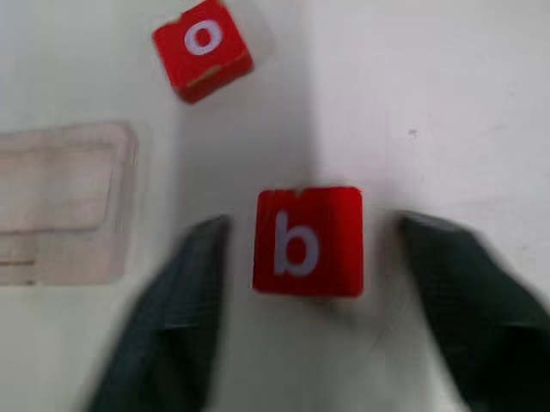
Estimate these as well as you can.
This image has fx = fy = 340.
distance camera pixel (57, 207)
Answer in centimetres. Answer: The depth is 12.2 centimetres.
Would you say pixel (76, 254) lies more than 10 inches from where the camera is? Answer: no
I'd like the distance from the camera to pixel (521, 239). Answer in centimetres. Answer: I'd estimate 9.6 centimetres.
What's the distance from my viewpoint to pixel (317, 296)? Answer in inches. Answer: Approximately 3.9 inches.
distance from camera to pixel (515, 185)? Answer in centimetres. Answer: I'd say 10.0 centimetres.
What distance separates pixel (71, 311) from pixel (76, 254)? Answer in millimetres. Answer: They're about 19 millimetres apart.
